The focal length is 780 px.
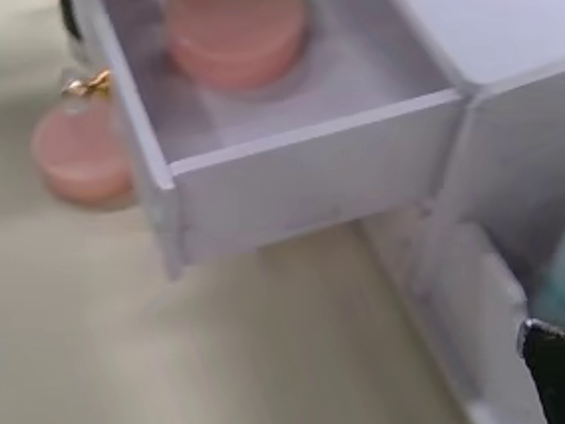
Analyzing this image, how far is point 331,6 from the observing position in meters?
0.33

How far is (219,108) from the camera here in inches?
11.66

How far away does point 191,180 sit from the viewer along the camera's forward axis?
228 mm

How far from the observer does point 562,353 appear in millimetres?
99

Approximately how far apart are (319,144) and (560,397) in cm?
14.9

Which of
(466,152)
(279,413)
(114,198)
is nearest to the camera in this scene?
(466,152)

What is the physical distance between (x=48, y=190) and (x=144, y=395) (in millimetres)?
117

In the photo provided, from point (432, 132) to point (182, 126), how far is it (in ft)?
0.30

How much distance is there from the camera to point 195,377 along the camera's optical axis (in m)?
0.31

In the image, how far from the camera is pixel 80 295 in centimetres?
32.7

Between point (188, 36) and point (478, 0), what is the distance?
0.337 ft

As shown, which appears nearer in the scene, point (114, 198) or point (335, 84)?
point (335, 84)

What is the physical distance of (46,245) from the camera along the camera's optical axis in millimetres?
342

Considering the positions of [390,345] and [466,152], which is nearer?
[466,152]

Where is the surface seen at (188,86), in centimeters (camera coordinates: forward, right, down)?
(30.3, -3.7, -4.8)

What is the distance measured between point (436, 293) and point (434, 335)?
1.7cm

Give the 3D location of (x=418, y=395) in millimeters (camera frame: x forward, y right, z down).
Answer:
(309, 53, 72)

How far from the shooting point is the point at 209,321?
32.3 cm

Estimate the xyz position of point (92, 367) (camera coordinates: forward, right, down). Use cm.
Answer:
(30.6, -7.7, 6.3)

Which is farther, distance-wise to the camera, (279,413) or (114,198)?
(114,198)

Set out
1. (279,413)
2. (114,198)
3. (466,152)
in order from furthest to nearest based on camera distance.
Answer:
(114,198)
(279,413)
(466,152)

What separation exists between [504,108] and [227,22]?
0.362ft

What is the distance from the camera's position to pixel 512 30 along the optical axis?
262 mm
